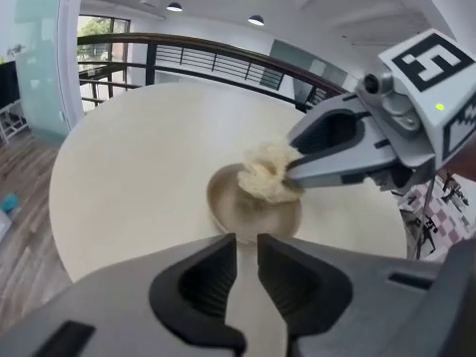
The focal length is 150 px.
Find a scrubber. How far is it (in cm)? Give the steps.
Position in the image: (268, 175)
Endpoints: (268, 142), (270, 203)
Apparent size = √((270 − 268)² + (203 − 142)²) = 61 px
True size ≈ 5.7 cm
Depth = focal length × true size ÷ apparent size = 150 × 5.7 ÷ 61 = 14.0 cm
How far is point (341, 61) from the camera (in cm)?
500.3
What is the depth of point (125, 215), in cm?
15.1
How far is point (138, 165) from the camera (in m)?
0.217
